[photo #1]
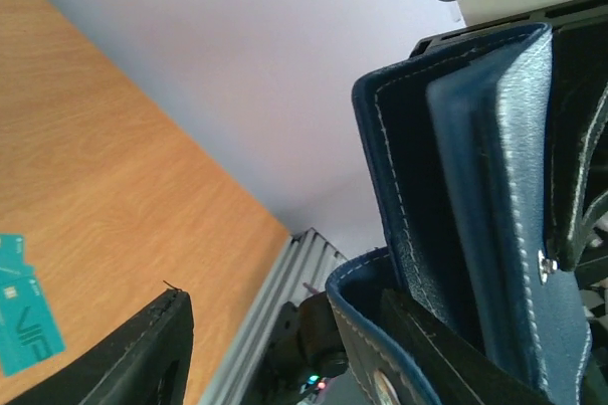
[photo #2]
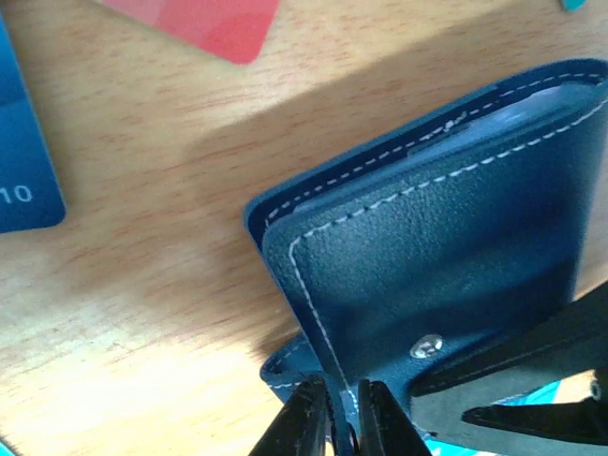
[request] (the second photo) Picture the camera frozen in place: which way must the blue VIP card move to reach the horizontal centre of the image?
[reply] right
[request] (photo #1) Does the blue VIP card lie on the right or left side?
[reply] left
